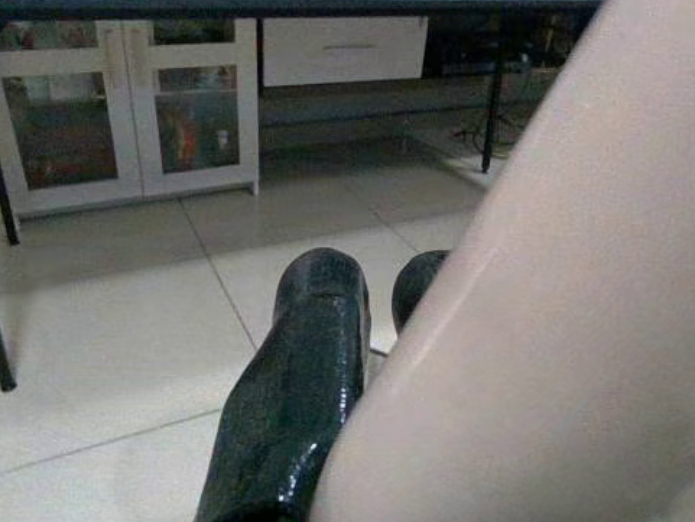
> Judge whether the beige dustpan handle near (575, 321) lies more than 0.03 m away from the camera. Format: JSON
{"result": true}
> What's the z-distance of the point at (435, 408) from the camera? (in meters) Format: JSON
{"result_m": 0.065}
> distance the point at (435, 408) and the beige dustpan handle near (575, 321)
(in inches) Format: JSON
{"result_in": 0.7}
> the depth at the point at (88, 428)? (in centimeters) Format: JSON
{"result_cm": 96.0}
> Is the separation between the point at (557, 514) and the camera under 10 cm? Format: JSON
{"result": true}
